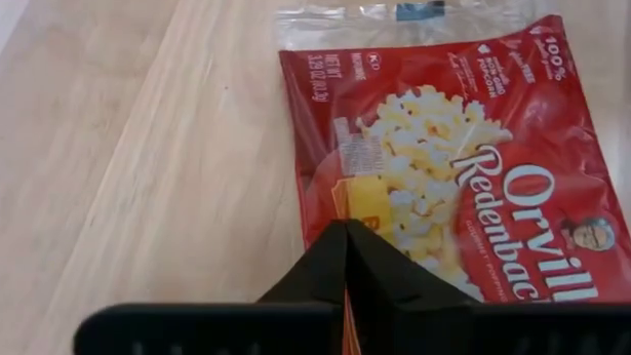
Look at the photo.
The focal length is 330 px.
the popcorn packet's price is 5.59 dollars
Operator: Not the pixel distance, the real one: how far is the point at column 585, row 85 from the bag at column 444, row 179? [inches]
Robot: Approximately 3.4 inches.
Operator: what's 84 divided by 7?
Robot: it's 12
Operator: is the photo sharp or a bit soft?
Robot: a bit soft and blurry
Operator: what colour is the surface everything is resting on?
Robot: it's a pale, light brown wood colour.
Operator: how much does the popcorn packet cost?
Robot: 5.59 dollars
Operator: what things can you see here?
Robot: there's a packet of orville redenbacher popcorn on a pale wooden surface, with the dark gripper at the bottom edge.
